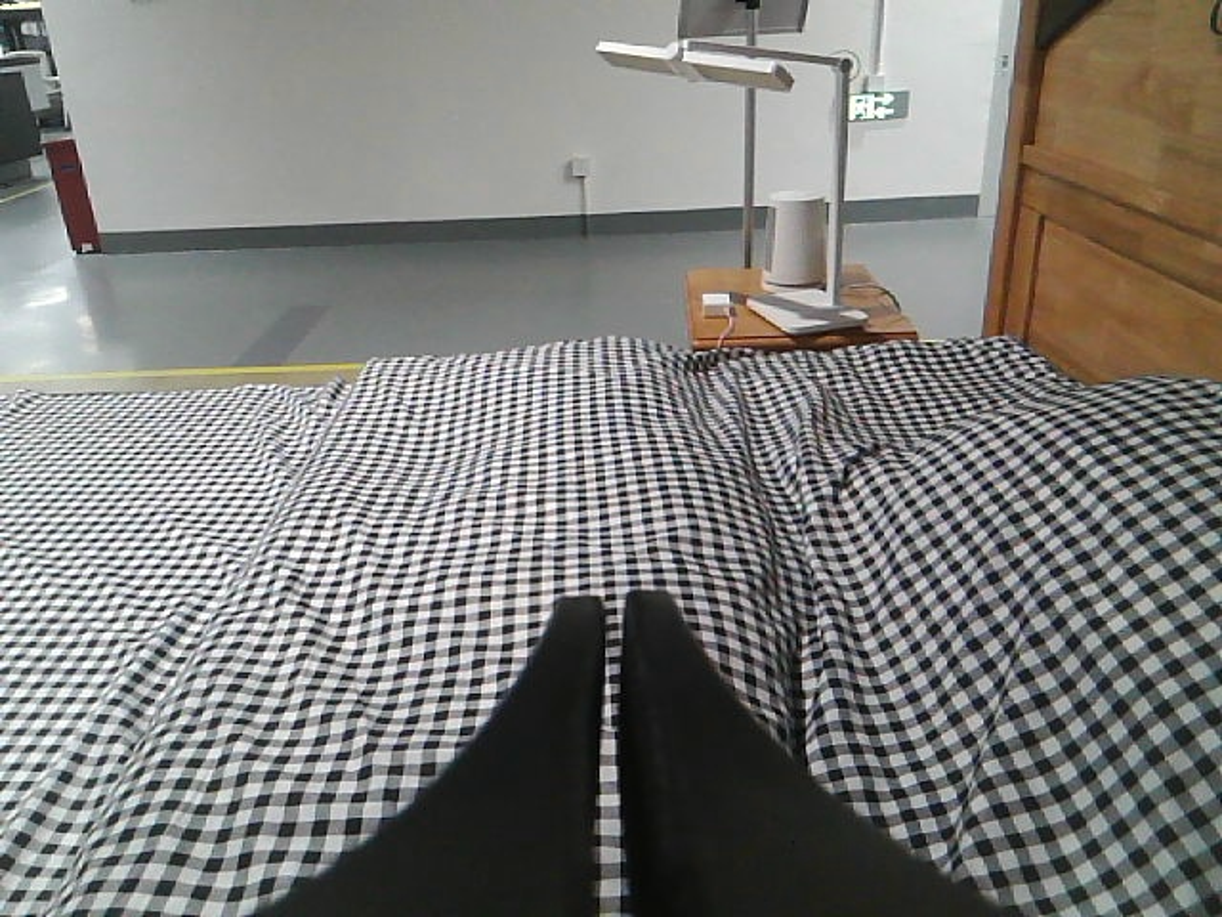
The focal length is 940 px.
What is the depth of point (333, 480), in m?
1.077
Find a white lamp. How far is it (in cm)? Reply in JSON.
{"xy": [697, 63], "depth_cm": 129.5}
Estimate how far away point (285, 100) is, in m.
4.448
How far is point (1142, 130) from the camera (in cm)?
107.2
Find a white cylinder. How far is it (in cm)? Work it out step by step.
Pixel: (797, 234)
Edges: (795, 191), (795, 285)
Apparent size = 285 - 191 = 94 px
Real size ≈ 18.0 cm
Depth = focal length · real size / apparent size = 940 · 18.0 / 94 = 180.0 cm
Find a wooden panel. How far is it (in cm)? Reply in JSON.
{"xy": [1117, 213], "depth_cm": 113.1}
